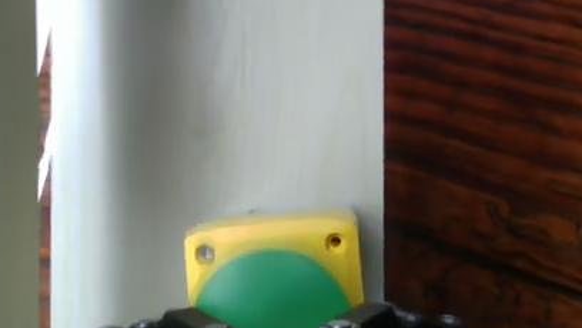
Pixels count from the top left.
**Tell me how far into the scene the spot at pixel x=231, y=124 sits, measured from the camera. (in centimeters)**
32.3 cm

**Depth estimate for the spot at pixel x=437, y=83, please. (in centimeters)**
57.1 cm

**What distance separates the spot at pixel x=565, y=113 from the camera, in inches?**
22.2 in

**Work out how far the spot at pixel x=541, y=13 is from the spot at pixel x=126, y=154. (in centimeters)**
40.3 cm

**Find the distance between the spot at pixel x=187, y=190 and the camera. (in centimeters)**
32.8 cm

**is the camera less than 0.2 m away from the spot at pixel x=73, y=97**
No

